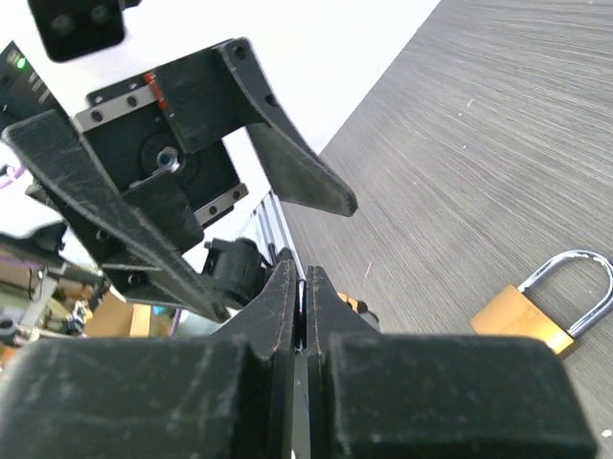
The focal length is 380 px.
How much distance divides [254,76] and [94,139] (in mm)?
94

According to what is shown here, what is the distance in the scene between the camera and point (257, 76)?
0.217 metres

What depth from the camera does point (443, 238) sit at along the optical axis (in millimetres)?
407

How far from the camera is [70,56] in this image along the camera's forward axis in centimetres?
18.9

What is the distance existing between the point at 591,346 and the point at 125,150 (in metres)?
0.334

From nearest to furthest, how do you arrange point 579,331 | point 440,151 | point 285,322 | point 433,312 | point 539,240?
1. point 285,322
2. point 579,331
3. point 539,240
4. point 433,312
5. point 440,151

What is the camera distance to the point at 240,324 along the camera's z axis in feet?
0.279

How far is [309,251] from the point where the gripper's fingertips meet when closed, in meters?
0.457

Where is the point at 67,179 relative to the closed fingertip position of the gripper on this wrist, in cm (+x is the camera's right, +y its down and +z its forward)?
(-10.2, -4.0, 1.3)

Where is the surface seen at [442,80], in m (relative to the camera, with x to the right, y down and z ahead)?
(0.189, -0.208, 0.523)

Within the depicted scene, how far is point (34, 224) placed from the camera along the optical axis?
0.434 m

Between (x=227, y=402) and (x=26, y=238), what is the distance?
0.546 m

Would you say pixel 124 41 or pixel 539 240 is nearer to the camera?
pixel 124 41

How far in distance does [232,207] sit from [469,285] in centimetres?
24.1

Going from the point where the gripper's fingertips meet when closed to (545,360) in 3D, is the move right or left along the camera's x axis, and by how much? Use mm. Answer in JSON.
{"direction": "right", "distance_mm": 23}

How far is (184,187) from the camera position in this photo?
0.236 metres

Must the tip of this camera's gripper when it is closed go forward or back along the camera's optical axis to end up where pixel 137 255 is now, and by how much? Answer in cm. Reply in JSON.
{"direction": "forward", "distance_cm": 3.4}

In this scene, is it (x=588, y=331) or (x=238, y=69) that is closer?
(x=238, y=69)

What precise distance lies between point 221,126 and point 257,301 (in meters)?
0.156

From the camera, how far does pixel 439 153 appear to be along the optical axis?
0.468m

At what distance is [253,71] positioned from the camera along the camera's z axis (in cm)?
21.6

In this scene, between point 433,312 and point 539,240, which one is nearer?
point 539,240

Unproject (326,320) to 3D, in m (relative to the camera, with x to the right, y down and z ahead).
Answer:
(0.004, 0.022, 0.088)

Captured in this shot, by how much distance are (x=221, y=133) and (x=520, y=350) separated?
0.718 feet

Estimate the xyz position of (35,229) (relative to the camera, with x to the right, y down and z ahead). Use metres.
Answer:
(-0.338, 0.001, 0.461)

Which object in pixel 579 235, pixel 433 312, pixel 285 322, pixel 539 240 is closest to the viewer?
pixel 285 322

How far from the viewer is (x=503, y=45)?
0.460m
